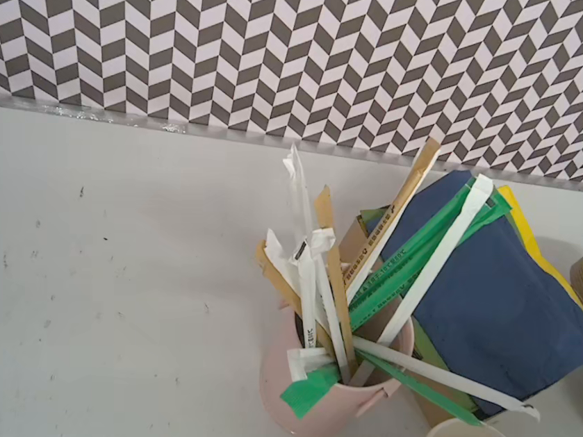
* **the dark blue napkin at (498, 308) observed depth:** 17 inches
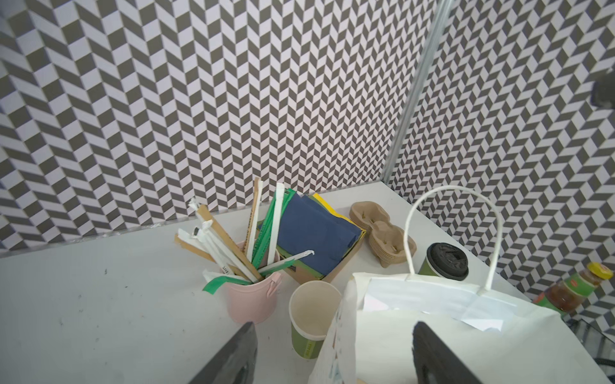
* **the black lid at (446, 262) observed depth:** 18 inches
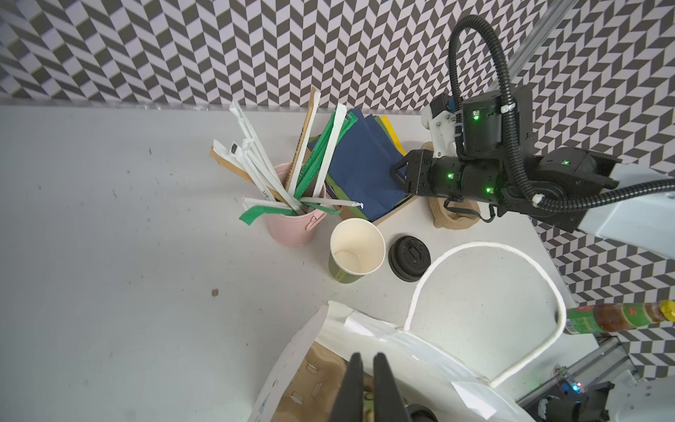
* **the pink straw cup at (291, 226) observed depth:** 15 inches
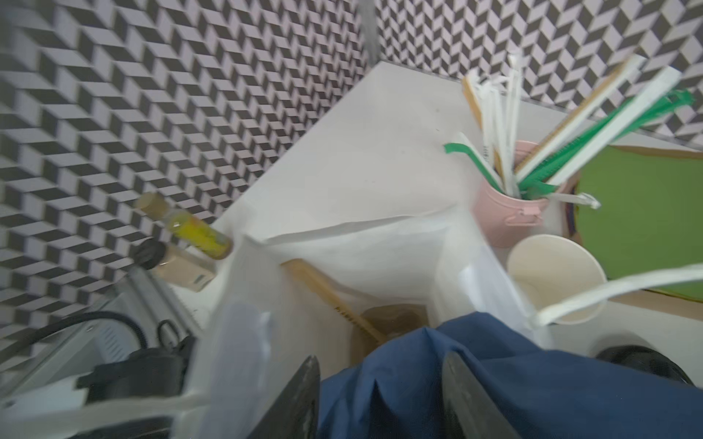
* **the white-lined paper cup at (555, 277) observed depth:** 11 inches
